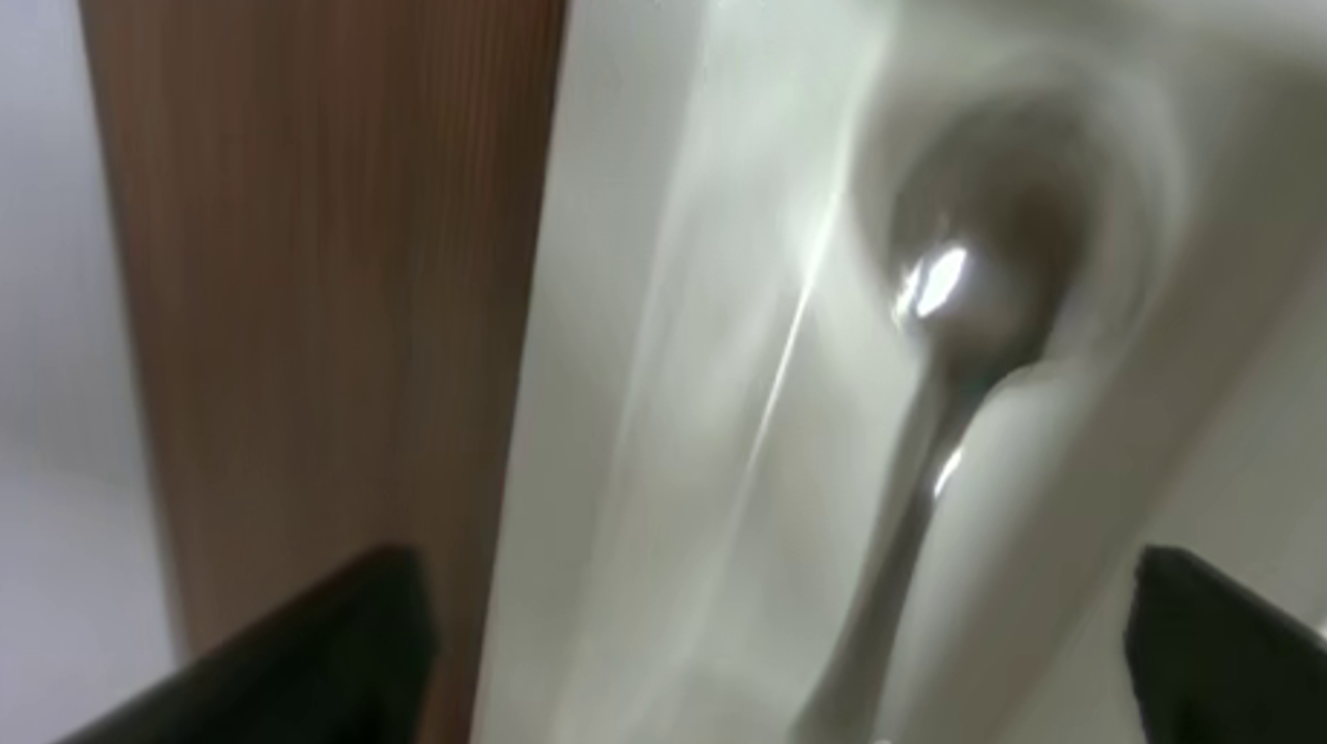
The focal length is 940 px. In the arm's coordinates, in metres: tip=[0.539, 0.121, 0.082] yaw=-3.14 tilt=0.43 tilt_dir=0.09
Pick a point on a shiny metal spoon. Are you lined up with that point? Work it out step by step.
Shiny metal spoon: at (996, 217)
Where the gripper would land: (971, 254)
Gap right in the image ≈ 0.004 m
Gap up in the image ≈ 0.008 m
Image right, in the arm's axes = (cos(yaw), sin(yaw)) = (cos(-3.14), sin(-3.14)) = (-1.000, -0.002)
Image up, in the arm's axes = (-sin(yaw), cos(yaw)) = (0.002, -1.000)
Move = gap right × image right + gap up × image up = 0.004 × (-1.000, -0.002) + 0.008 × (0.002, -1.000) = (-0.004, -0.008) m
New position = tip + move = (0.539, 0.121) + (-0.004, -0.008) = (0.535, 0.113) m
Length of the move = √((-0.004)² + (-0.008)²) = 0.009 m
Lined up (within 0.02 m)? 0.009 < 0.02, so yes
